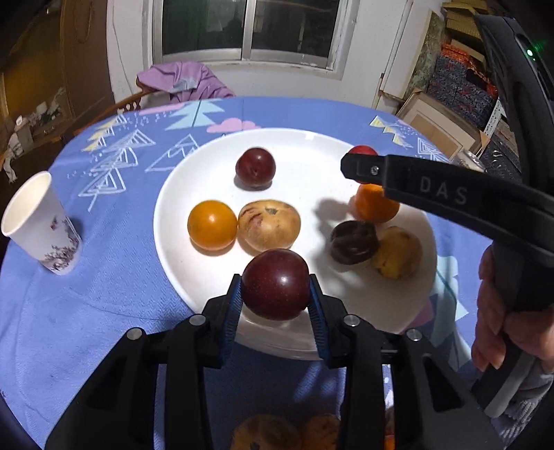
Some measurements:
**Question:** On the horizontal interval spanning the centers of the tan fruit at <398, 252> and the yellow-orange fruit at <213, 224>, which end, left or right, is the yellow-orange fruit at <213, 224> at?
**Answer:** left

**Question:** If the pale mottled fruit at <269, 224> started tipping sideways toward the dark brown fruit at <354, 242>, which side of the pale mottled fruit at <269, 224>, left or right as the camera sees it, would need a brace?
**Answer:** right

**Question:** Seen from the camera, does reaching the dark brown fruit at <354, 242> from its left put the hand between the yellow-orange fruit at <213, 224> and the dark brown fruit at <354, 242>?
**Answer:** yes

**Question:** If you stood facing the lens, would the tan fruit at <398, 252> be on your right compared to the pale mottled fruit at <269, 224>?
**Answer:** no

